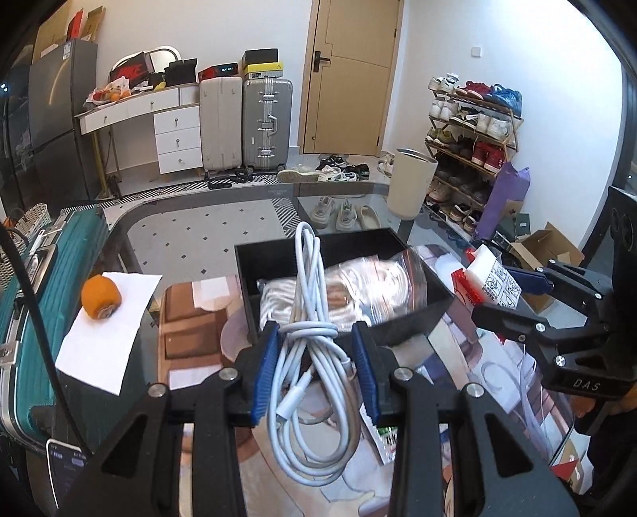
closer: the point at 495,191 or the point at 497,249 = point at 497,249
closer: the point at 213,87 or the point at 211,344 = point at 211,344
closer: the point at 364,158 or the point at 430,328 = point at 430,328
lens-to-point at 128,142 distance (centimeters) = 146
dist the point at 211,344 to the point at 128,142 (centimeters) = 230
